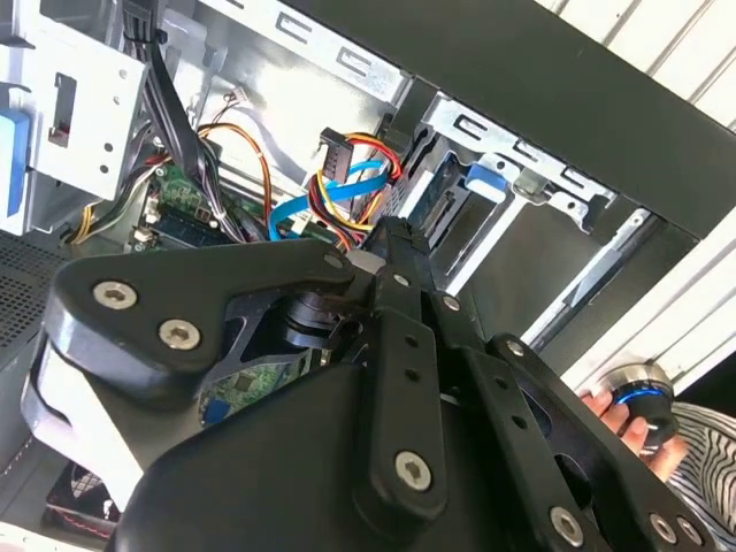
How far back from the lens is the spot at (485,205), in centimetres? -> Approximately 19.6 centimetres
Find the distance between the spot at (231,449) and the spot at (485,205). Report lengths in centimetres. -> Approximately 16.1 centimetres
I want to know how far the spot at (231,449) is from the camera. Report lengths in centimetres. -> Approximately 6.1 centimetres
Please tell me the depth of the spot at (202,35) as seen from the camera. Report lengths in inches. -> Approximately 9.8 inches
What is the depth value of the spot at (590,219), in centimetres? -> Approximately 18.6 centimetres
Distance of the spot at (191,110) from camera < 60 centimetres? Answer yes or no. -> Yes
